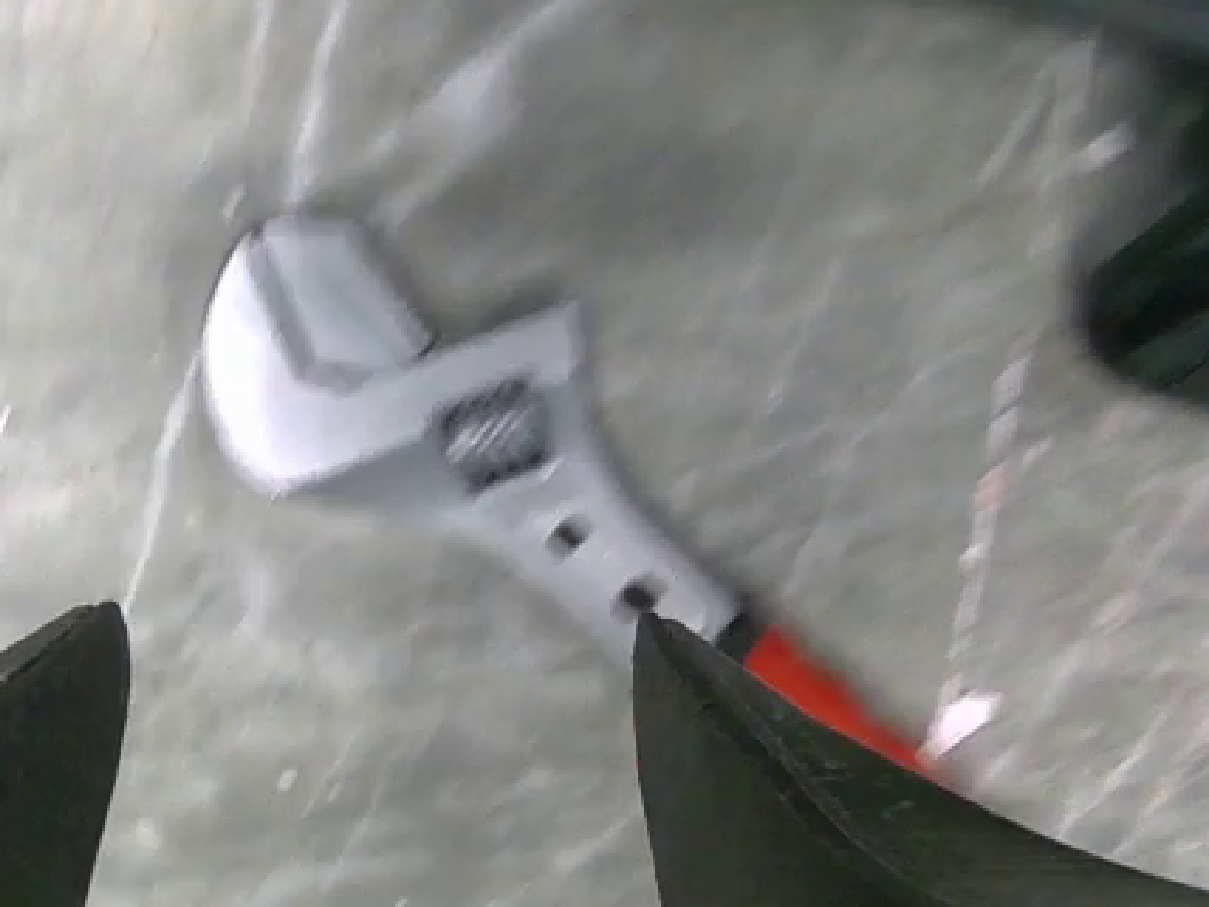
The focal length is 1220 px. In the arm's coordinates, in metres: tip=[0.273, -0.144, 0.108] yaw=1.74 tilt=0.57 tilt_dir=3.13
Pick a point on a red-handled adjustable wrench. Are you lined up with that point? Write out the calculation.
Red-handled adjustable wrench: pixel (382, 419)
Where the gripper would land: (345, 448)
Error right in the image ≈ 0.007 m
Error up in the image ≈ 0.006 m
Image right, in the arm's axes = (cos(yaw), sin(yaw)) = (cos(1.74), sin(1.74)) = (-0.168, 0.986)
Image up, in the arm's axes = (-sin(yaw), cos(yaw)) = (-0.986, -0.168)
Move = error right × image right + error up × image up = 0.007 × (-0.168, 0.986) + 0.006 × (-0.986, -0.168) = (-0.007, 0.006) m
New position = tip + move = (0.273, -0.144) + (-0.007, 0.006) = (0.266, -0.138) m
Length of the move = √((-0.007)² + 0.006²) = 0.009 m
Lined up (within 0.02 m)? 0.009 < 0.02, so yes
